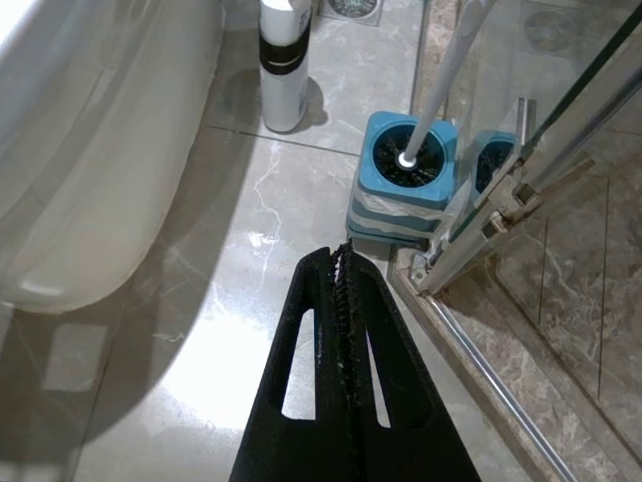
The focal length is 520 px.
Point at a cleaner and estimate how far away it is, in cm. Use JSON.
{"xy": [282, 82], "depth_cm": 63.3}
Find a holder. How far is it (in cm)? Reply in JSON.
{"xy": [402, 195], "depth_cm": 53.7}
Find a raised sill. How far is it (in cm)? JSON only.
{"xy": [531, 437], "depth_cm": 58.0}
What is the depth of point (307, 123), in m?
0.74
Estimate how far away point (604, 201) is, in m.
0.69
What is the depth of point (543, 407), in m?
0.59
